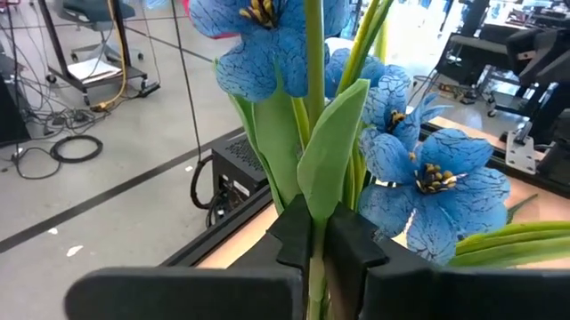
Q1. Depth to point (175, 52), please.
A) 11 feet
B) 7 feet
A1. A

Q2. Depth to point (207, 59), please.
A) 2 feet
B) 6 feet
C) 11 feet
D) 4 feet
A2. C

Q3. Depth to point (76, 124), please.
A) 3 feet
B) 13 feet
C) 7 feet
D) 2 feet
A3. C

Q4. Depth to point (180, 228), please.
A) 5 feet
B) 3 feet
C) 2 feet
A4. A

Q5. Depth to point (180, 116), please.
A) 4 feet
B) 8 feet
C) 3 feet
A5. B

